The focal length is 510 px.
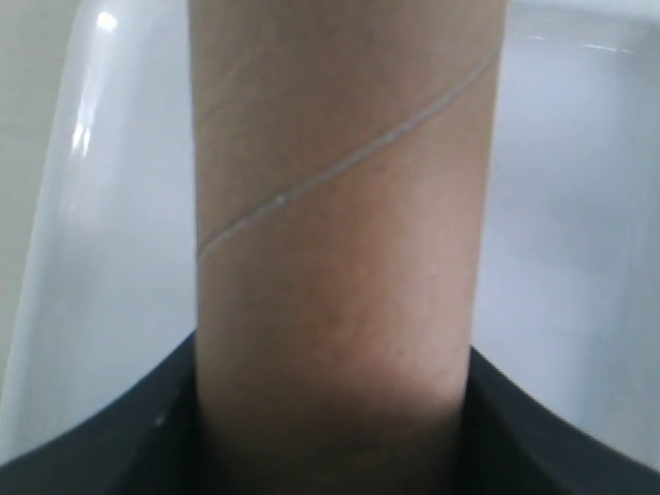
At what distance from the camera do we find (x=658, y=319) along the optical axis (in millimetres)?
141

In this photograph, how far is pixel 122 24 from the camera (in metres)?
0.163

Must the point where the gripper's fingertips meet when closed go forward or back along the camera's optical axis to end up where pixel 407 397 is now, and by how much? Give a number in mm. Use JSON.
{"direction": "back", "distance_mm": 46}

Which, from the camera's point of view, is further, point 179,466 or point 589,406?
point 589,406

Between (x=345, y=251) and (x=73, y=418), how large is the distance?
137 mm

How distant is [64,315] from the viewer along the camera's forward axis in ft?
0.530

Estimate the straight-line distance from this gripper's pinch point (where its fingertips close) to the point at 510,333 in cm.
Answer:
6.1

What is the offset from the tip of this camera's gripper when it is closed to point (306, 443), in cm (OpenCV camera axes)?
(-0.3, 0.0, -4.6)

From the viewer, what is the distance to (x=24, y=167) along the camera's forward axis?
0.547 feet

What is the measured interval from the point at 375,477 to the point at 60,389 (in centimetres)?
12.5

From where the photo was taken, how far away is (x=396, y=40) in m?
0.061

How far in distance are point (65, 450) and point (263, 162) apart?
4.6 centimetres

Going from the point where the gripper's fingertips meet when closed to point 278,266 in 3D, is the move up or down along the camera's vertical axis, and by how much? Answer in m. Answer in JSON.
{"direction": "up", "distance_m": 0.026}

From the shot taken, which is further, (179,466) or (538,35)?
(538,35)

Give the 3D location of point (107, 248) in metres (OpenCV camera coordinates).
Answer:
(-0.070, 0.007, 0.162)

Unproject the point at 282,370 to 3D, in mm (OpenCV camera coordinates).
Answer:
(-7, 20, 71)

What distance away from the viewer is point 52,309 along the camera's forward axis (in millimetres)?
161

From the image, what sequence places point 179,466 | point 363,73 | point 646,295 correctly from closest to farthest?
point 363,73, point 179,466, point 646,295

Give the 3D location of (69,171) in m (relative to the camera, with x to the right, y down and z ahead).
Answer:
(-0.081, -0.017, 0.161)

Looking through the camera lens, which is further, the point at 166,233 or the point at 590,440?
the point at 166,233

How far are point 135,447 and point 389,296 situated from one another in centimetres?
4.0

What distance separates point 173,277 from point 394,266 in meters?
0.109

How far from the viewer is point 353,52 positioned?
6.1 cm

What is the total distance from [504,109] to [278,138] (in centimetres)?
10.9

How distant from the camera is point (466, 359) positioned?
8.7cm

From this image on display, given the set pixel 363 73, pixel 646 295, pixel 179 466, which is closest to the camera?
pixel 363 73

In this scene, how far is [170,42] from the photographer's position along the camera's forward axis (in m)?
0.163
